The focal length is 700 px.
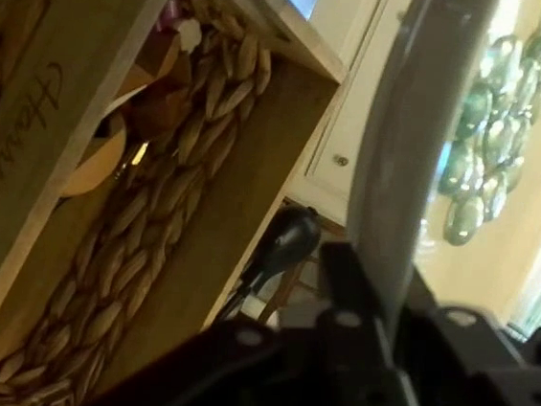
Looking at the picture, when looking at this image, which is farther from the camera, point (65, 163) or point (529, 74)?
point (65, 163)

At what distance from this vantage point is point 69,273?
46.6 cm

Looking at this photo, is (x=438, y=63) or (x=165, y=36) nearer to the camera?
(x=438, y=63)

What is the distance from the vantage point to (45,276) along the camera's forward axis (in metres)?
0.460

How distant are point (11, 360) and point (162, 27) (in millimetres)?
232

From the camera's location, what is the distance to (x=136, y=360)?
455mm

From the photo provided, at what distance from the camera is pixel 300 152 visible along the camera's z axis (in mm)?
427

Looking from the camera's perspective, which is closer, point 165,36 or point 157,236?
point 165,36

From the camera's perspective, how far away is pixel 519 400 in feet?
0.322

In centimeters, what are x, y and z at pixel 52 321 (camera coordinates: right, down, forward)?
(-14.6, 7.9, 46.0)

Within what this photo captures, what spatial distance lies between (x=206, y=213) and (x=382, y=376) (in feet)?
1.157

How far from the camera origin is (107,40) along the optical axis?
26.9 cm

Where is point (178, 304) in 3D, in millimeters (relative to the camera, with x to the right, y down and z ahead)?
(-59, 66, 449)

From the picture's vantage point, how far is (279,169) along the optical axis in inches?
16.97

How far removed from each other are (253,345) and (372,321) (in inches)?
0.96

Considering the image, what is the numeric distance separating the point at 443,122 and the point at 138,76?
11.36 inches

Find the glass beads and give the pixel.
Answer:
(497,123)

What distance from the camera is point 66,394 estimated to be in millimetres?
448
